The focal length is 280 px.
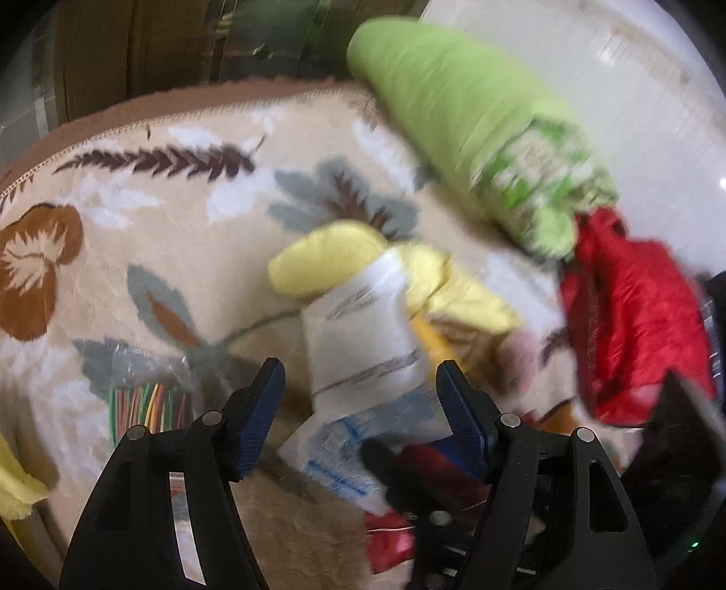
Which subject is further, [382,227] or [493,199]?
[382,227]

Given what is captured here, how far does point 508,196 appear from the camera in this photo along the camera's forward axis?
0.18 m

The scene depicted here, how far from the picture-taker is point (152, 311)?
13.4 centimetres

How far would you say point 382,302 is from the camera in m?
0.14

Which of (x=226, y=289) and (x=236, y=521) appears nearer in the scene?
(x=236, y=521)

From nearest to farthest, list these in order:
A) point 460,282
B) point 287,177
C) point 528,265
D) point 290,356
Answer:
point 290,356
point 460,282
point 287,177
point 528,265

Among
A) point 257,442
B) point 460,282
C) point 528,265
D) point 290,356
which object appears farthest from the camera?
point 528,265

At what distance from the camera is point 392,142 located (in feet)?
0.98

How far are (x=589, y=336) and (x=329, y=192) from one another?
0.31m

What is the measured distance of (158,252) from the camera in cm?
15.1

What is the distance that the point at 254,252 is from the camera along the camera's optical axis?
182 mm

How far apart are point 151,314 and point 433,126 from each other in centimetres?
27.6

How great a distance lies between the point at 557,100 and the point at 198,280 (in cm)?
32.6

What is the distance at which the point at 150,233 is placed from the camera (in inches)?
6.04

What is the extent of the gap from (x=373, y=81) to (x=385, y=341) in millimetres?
395

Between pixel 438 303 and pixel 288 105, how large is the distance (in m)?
0.30

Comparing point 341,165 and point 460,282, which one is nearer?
point 460,282

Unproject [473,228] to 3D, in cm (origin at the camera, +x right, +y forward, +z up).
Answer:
(11.8, 26.9, 7.2)

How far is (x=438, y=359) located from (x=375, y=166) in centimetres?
21.7

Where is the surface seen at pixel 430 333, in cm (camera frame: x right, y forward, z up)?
(4.2, 16.2, -2.2)

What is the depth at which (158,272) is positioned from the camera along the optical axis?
146mm

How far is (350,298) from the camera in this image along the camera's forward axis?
145mm

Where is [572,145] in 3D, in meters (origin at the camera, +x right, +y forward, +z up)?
(0.176, 0.155, 0.126)
